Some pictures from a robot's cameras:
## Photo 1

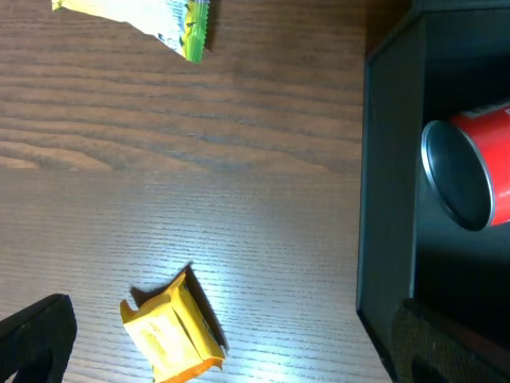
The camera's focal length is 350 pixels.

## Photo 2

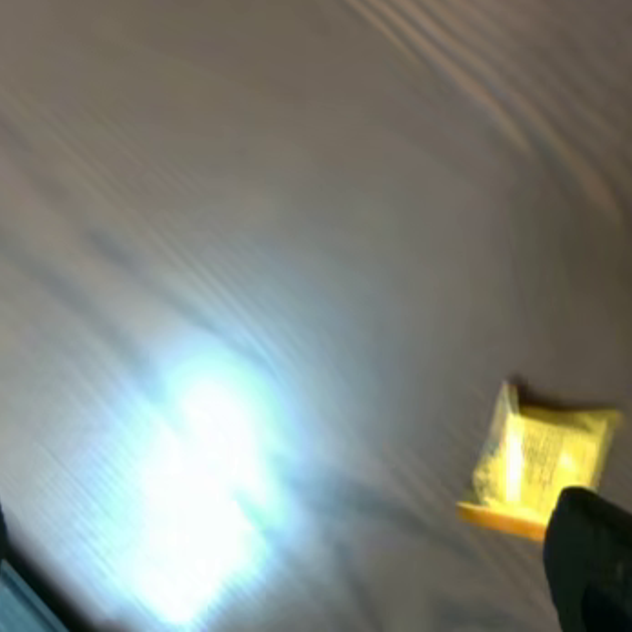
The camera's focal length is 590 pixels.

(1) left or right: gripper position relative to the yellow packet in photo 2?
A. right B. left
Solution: B
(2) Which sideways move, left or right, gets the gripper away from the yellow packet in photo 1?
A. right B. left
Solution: A
